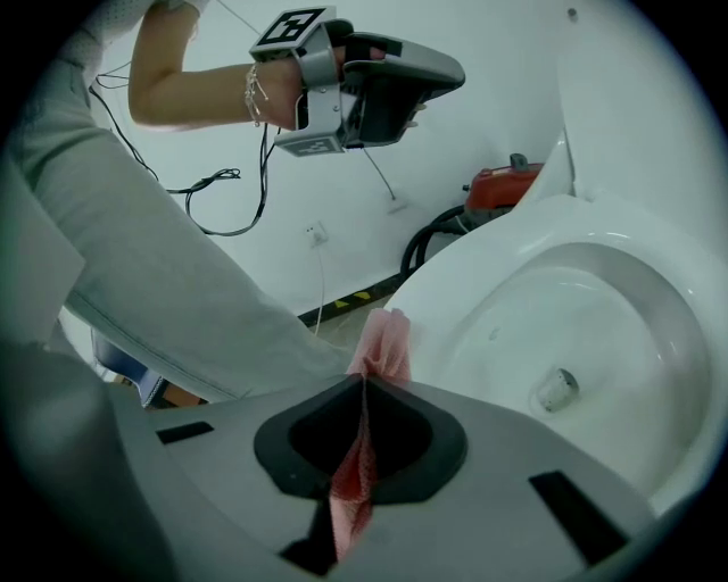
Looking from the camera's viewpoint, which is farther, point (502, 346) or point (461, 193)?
point (461, 193)

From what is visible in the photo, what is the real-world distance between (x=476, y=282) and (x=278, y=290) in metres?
0.810

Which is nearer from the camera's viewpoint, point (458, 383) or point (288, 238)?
point (458, 383)

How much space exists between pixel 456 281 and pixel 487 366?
5.52 inches

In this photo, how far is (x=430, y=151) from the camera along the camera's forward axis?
0.524m

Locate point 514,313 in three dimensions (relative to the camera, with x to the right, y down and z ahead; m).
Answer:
(0.220, 0.034, 0.204)

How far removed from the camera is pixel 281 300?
79.9 cm

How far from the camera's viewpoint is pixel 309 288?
2.542 feet

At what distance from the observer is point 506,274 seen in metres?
0.141

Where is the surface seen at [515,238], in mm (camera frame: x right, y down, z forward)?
(171, -59, 154)

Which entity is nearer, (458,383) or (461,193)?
(458,383)

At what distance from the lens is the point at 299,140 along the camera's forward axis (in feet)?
0.382

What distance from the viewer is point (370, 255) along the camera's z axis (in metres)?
0.722

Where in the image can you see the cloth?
[385,339]

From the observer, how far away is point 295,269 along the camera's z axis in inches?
28.48

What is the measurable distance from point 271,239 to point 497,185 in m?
0.798

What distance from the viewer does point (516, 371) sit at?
183 millimetres

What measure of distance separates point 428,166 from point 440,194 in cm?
12.4
